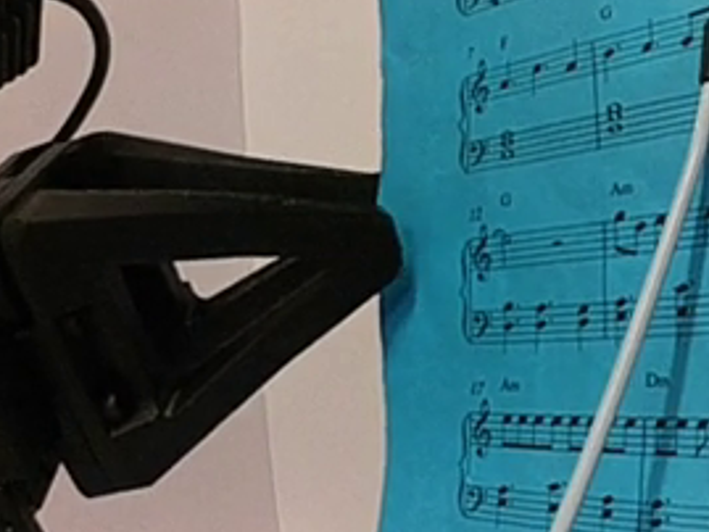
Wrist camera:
pixel (x=375, y=156) z distance from camera: 0.661 metres
depth reading for pixel (x=625, y=525): 0.153 metres
Distance (pixel (x=625, y=525), pixel (x=602, y=370)): 0.029 metres
measured depth of pixel (x=602, y=370): 0.159 metres
pixel (x=367, y=17) range from camera: 0.663 metres
distance from camera to pixel (x=349, y=156): 0.678 metres
estimated depth of pixel (x=56, y=341): 0.175 metres
estimated depth of pixel (x=32, y=388): 0.177 metres
